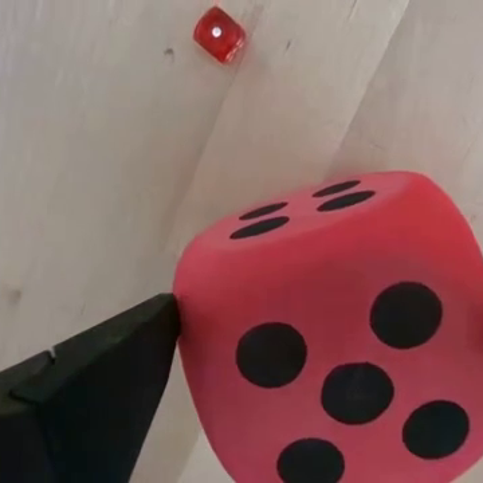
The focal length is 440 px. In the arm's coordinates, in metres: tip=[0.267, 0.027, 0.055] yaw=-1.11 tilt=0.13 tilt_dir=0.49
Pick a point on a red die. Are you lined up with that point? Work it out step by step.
Red die: at (336, 329)
Spot straight below the gripper: (342, 312)
Error right in the picture ≈ -0.002 m
Error up in the picture ≈ 0.000 m
Picture right, in the arm's axes = (cos(yaw), sin(yaw)) = (cos(-1.11), sin(-1.11)) = (0.445, -0.896)
Picture up, in the arm's axes = (-sin(yaw), cos(yaw)) = (0.896, 0.445)
Move = error right * picture right + error up * picture up = -0.002 * (0.445, -0.896) + 0.000 * (0.896, 0.445) = (-0.001, 0.002) m
Target = tip + move = (0.267, 0.027) + (-0.001, 0.002) = (0.266, 0.029) m
Length of the move = sqrt((-0.001)^2 + 0.002^2) = 0.002 m
Lined up (within 0.02 m)? 0.002 < 0.02, so yes
